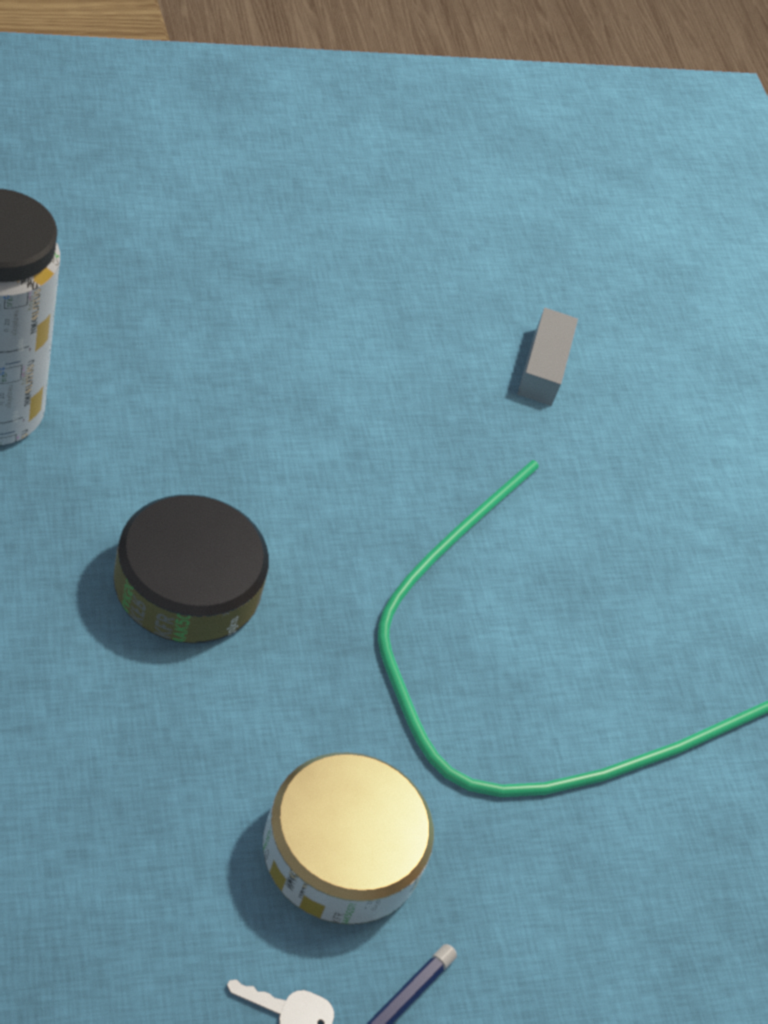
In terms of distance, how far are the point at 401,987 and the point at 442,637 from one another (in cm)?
22.0

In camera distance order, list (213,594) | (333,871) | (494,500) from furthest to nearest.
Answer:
1. (494,500)
2. (213,594)
3. (333,871)

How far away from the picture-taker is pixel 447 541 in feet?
3.496

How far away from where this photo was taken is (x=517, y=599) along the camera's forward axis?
41.66 inches

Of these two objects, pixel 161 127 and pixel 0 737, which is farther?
pixel 161 127

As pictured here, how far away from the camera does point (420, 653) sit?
1.018 metres

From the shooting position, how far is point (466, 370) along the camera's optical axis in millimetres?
1169

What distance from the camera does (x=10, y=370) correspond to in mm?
991

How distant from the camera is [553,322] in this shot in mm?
1184

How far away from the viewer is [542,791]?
0.971m

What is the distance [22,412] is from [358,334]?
248 mm

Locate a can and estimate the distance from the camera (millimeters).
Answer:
[190, 568], 977 millimeters

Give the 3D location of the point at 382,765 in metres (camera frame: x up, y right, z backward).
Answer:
(-0.133, -0.001, -0.924)

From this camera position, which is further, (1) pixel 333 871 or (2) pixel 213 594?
(2) pixel 213 594

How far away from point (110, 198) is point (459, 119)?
0.954 ft

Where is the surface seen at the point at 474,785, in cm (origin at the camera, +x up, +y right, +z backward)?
(-14.9, 4.9, -96.3)

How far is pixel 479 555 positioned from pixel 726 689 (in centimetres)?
16.7

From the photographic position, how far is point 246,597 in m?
0.976
